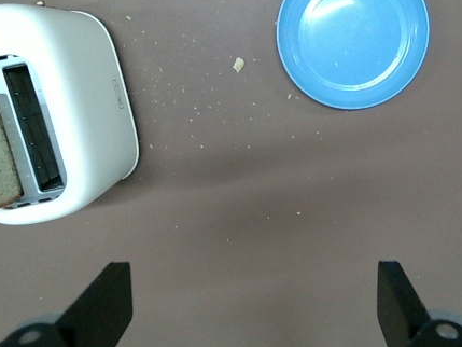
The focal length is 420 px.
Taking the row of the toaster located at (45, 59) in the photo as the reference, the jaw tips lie below it.
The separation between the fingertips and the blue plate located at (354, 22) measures 17 inches.
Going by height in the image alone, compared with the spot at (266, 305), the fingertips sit higher.
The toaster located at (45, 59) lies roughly 13 inches from the fingertips.
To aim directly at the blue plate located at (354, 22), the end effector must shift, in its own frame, up.
